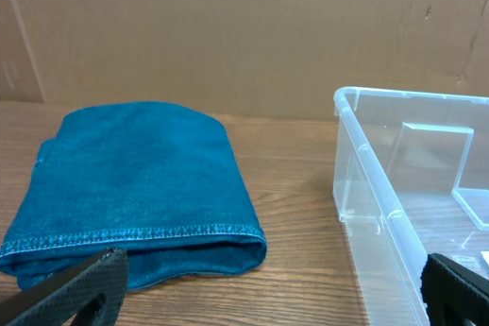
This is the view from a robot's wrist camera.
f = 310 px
1. How far left/right must the TCP travel to sit in line with the blue cloth at x=137, y=190, in mm?
134 mm to the left.
2. Along the approach axis only, how far from the fingertips to the blue cloth at x=137, y=190, in mm?
183 mm.
